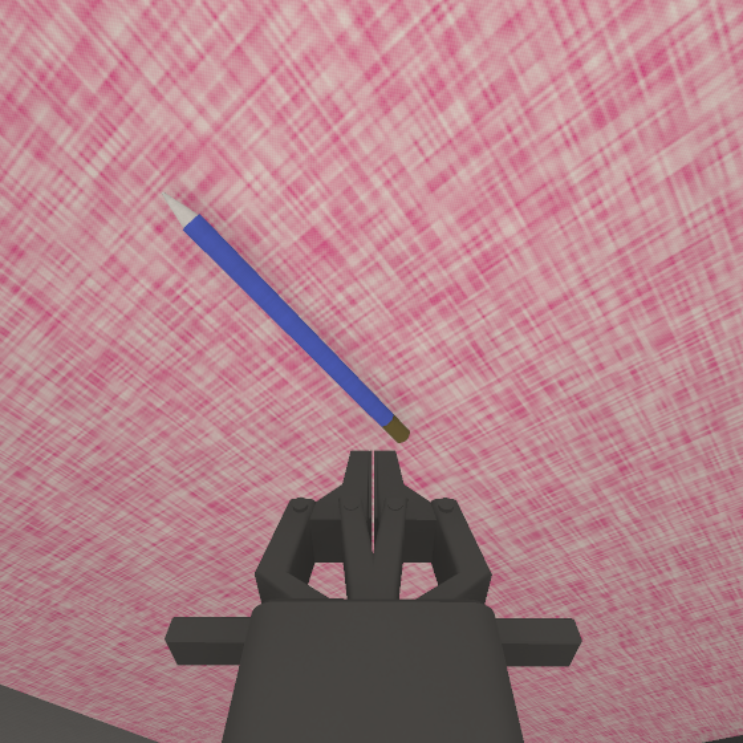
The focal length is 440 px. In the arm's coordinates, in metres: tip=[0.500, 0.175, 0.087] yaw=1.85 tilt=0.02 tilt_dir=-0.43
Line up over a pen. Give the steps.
Pen: at (284, 316)
Going straight down, the gripper lands at: (375, 376)
Offset right in the image ~ -0.038 m
Offset up in the image ~ 0.036 m
Image right, in the arm's axes = (cos(yaw), sin(yaw)) = (cos(1.85), sin(1.85)) = (-0.276, 0.961)
Image up, in the arm's axes = (-sin(yaw), cos(yaw)) = (-0.961, -0.276)
Move = offset right * image right + offset up * image up = -0.038 * (-0.276, 0.961) + 0.036 * (-0.961, -0.276) = (-0.024, -0.046) m
New position = tip + move = (0.500, 0.175) + (-0.024, -0.046) = (0.476, 0.129) m
Length of the move = sqrt((-0.024)**2 + (-0.046)**2) = 0.052 m
Lined up to begin with (within 0.02 m)? 0.052 >= 0.02, so no
